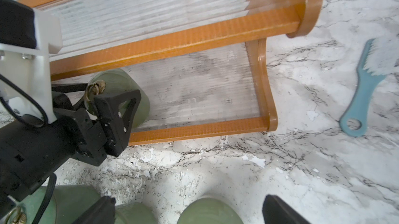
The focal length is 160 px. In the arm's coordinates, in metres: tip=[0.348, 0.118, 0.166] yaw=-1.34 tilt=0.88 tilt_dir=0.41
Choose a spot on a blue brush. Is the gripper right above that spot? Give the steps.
Blue brush: at (362, 83)
Going straight down, the gripper lands at: (201, 197)
Error right in the picture ≈ 0.240 m
Error up in the picture ≈ 0.148 m
Picture right, in the arm's axes = (cos(yaw), sin(yaw)) = (cos(-1.34), sin(-1.34)) = (0.229, -0.973)
Picture up, in the arm's axes = (-sin(yaw), cos(yaw)) = (0.973, 0.229)
Move = error right × picture right + error up × picture up = 0.240 × (0.229, -0.973) + 0.148 × (0.973, 0.229) = (0.199, -0.200) m
New position = tip + move = (0.348, 0.118) + (0.199, -0.200) = (0.547, -0.082) m
Length of the move = √(0.199² + (-0.200)²) = 0.282 m
Lined up (within 0.02 m)? 0.282 ≥ 0.02, so no
